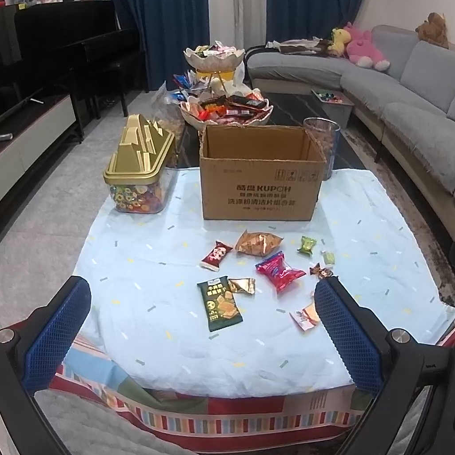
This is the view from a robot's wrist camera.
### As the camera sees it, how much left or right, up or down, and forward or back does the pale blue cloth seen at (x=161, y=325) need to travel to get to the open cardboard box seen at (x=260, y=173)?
Right 6.6in, up 9.5in and forward 3.6in

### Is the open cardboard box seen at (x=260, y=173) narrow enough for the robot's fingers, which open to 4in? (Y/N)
N

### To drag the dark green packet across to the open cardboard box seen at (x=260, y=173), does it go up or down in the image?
Up

